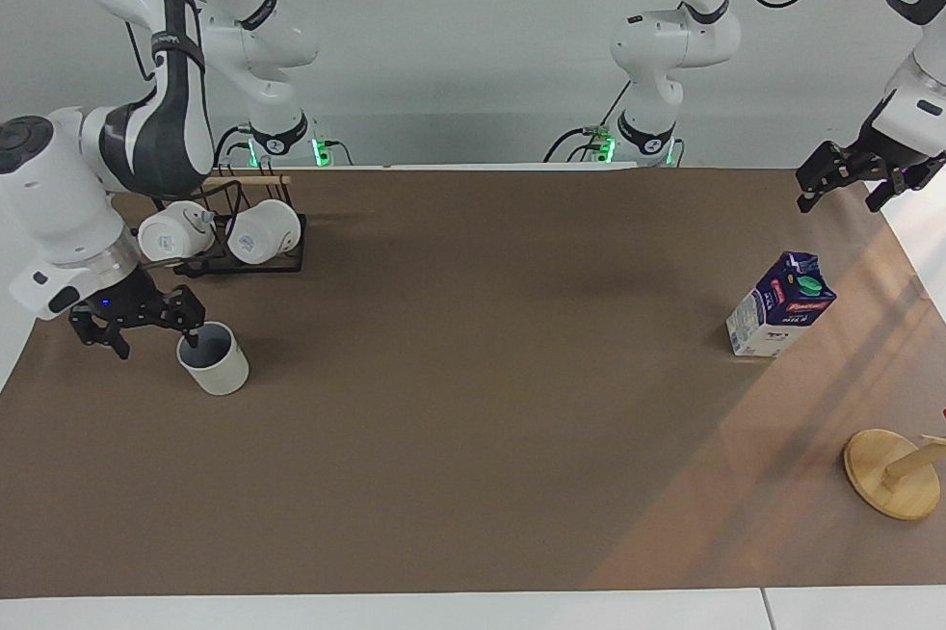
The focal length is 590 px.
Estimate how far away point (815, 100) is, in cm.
191.2
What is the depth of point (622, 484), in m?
0.870
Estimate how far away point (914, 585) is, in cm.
80.5
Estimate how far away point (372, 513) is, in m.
0.840
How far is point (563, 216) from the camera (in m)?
1.179
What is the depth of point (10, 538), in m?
0.808
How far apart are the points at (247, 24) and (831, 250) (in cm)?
116.4
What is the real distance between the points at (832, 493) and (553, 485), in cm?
41.1
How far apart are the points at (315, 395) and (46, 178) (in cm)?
50.1
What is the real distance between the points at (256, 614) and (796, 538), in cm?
74.0
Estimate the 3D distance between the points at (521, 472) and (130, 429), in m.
0.600
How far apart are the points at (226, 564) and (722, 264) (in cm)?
95.3
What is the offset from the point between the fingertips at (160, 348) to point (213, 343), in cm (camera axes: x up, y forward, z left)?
-0.6, 12.4, -1.9
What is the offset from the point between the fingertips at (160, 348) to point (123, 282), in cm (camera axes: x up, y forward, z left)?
9.0, -12.9, -2.5
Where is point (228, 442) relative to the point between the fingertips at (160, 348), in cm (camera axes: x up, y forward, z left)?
-15.2, 8.6, -5.9
